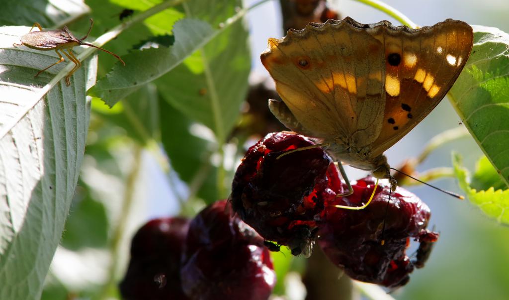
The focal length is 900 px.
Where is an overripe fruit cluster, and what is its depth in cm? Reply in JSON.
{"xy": [275, 223], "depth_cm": 15.5}
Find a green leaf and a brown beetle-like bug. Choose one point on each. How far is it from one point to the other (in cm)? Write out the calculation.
Green leaf: pixel (151, 61), depth ≈ 15.9 cm
Brown beetle-like bug: pixel (58, 44), depth ≈ 15.4 cm
Offset across the image ≈ 1.6 cm
Depth offset = 15.9 - 15.4 = 0.5 cm
Distance = √(offset across the image² + depth offset²) = √(1.6² + 0.5²) = 1.7 cm
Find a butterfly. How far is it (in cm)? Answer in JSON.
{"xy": [363, 83], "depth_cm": 16.7}
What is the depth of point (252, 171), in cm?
15.8
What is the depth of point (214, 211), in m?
0.182
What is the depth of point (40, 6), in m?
0.193
